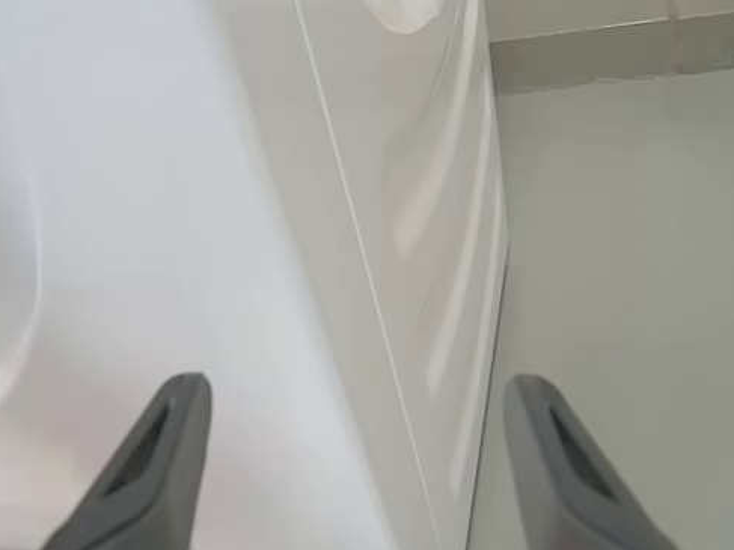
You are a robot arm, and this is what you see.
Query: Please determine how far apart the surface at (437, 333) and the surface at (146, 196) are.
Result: Looks like 22.4 centimetres.
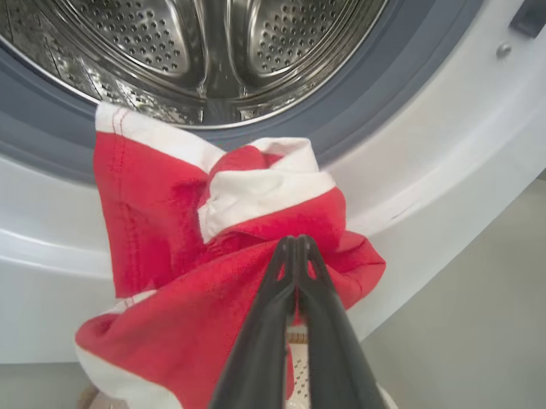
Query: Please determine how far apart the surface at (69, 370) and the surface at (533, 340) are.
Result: Looks like 84.5 centimetres.
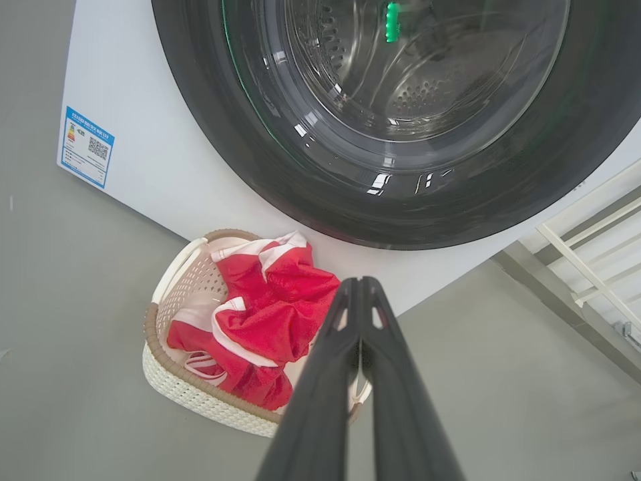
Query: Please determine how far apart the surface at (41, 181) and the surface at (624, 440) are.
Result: Looks like 184.9 centimetres.
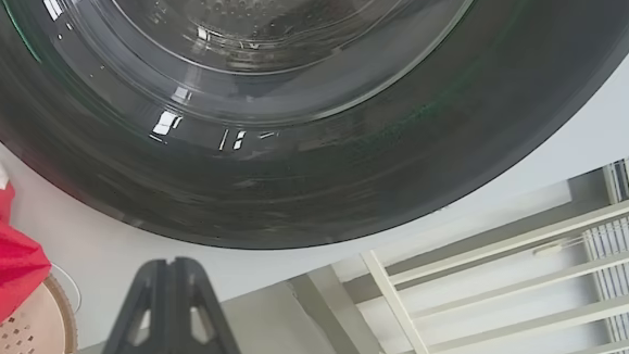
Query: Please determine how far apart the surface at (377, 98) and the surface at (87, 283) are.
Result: Looks like 33.8 centimetres.
